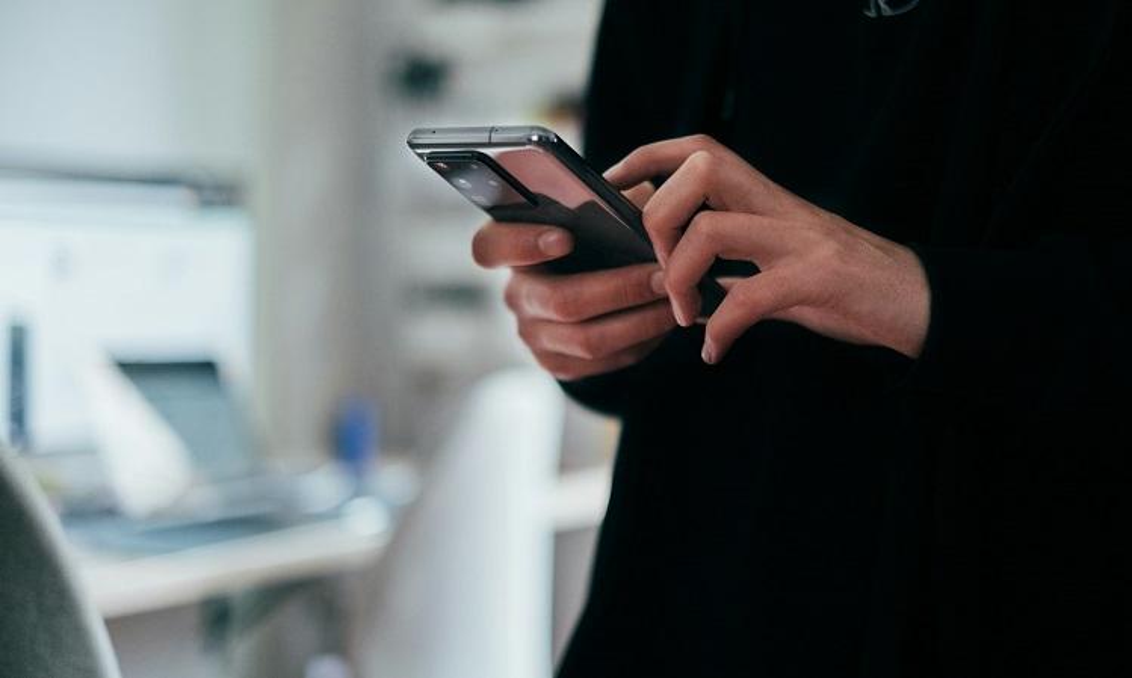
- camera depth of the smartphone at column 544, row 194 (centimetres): 91.2
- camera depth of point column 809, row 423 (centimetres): 91.9
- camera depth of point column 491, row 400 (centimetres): 188.1
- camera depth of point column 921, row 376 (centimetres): 81.7
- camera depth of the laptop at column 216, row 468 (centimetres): 234.6
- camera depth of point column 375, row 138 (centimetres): 327.2
